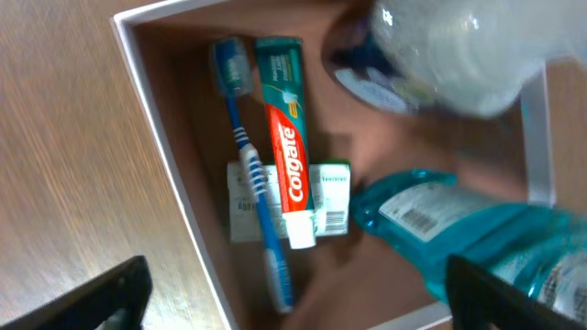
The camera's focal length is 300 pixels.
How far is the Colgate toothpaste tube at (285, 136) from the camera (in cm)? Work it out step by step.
True size ≈ 14.2 cm
Edge pixels: (277, 37), (295, 248)
Size in pixels = sqrt((295 - 277)^2 + (248 - 37)^2) = 212 px
Distance from the camera = focal length * true size / size in pixels = 300 * 14.2 / 212 = 20.1 cm
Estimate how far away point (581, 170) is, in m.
0.28
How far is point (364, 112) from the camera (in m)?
0.24
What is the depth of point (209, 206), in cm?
19.8
